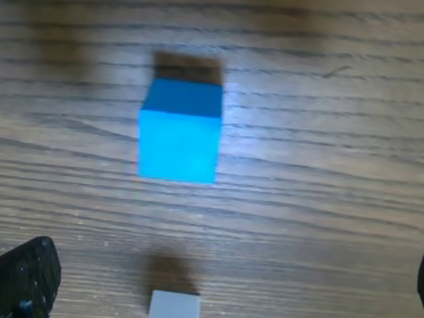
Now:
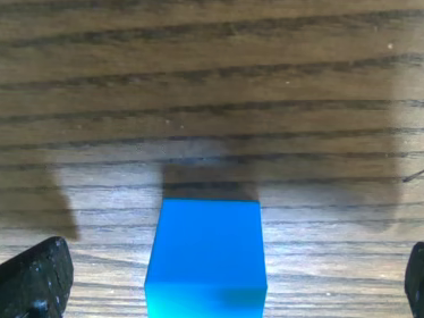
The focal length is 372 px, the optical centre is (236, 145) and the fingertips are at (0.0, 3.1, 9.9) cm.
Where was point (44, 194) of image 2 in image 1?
[67, 68]
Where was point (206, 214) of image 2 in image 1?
[184, 86]
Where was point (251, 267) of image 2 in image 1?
[212, 112]
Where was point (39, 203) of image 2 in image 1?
[62, 75]
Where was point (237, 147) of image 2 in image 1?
[209, 38]
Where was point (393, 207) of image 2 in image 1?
[319, 100]
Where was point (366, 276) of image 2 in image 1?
[301, 163]
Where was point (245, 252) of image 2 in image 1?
[209, 107]
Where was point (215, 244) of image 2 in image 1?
[189, 100]
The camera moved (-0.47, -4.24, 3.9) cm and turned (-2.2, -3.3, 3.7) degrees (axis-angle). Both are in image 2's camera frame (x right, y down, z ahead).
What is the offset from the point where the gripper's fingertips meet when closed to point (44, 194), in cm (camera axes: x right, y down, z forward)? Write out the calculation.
Same point in image 1: (67, 68)
Lens distortion: small
Corrected for the turn = (67, 68) rotated by (2.2, 3.3, -3.7) degrees = (86, 65)
Disparity in y = 65 - 194 = -129 px
Pixels from centre = 65 - 145 = -80 px
Depth = (focal length * move down - pixels from centre * move ahead) / disparity = (372 * (-4.24) - (-80) * 3.9) / (-129) = (-1577.28 - (-312)) / (-129) = -1265.28 / (-129) = 9.8 cm
Right of the camera = (x - centre x) * depth / focal length = (44 - 236) * 9.8 / 372 = -5.1 cm
Down from the camera = (y - centre y) * depth / focal length = (194 - 145) * 9.8 / 372 = 1.3 cm
From the fingertips = (right, down, depth) - fingertips = (-5.1, 1.3, 9.8) - (0.0, 3.1, 9.9) = (-5.1, -1.8, -0.1) cm
Between the fingers? no
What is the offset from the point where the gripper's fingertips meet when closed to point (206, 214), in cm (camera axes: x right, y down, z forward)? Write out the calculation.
Same point in image 1: (184, 86)
Lens distortion: small
Corrected for the turn = (184, 86) rotated by (2.2, 3.3, -3.7) degrees = (201, 75)
Disparity in y = 75 - 214 = -139 px
Pixels from centre = 75 - 145 = -70 px
Depth = (focal length * move down - pixels from centre * move ahead) / disparity = (372 * (-4.24) - (-70) * 3.9) / (-139) = (-1577.28 - (-273)) / (-139) = -1304.28 / (-139) = 9.4 cm
Right of the camera = (x - centre x) * depth / focal length = (206 - 236) * 9.4 / 372 = -0.8 cm
Down from the camera = (y - centre y) * depth / focal length = (214 - 145) * 9.4 / 372 = 1.7 cm
From the fingertips = (right, down, depth) - fingertips = (-0.8, 1.7, 9.4) - (0.0, 3.1, 9.9) = (-0.8, -1.4, -0.5) cm
Between the fingers? maybe
